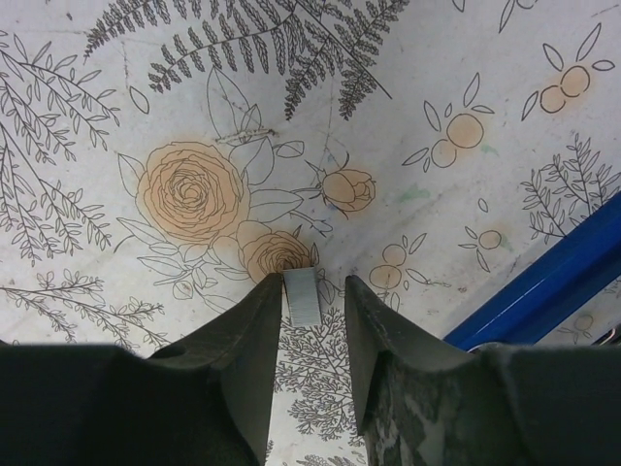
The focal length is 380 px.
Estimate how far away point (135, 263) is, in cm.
15.1
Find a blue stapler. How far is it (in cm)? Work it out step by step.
Location: (543, 285)
Edges: (531, 265), (571, 313)
Apparent size = √((571 − 531)² + (313 − 265)²) = 62 px
True size ≈ 2.2 cm
Depth = focal length × true size / apparent size = 380 × 2.2 / 62 = 13.5 cm
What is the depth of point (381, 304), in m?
0.109
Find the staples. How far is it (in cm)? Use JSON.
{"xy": [303, 296], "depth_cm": 15.3}
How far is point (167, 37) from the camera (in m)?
0.118
